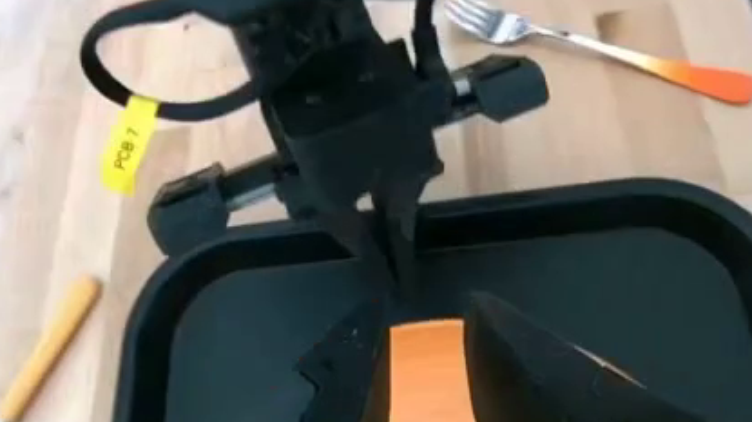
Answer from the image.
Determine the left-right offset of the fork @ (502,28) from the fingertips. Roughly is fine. Right by 7 centimetres
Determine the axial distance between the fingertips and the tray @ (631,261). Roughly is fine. 19 centimetres
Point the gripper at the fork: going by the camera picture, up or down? Up
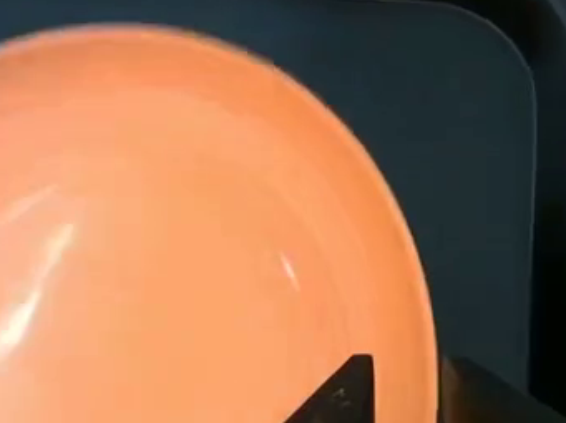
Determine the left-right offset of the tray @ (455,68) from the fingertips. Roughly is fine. Right by 3 centimetres
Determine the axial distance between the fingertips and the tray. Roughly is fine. 15 centimetres
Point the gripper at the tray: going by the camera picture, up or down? Up
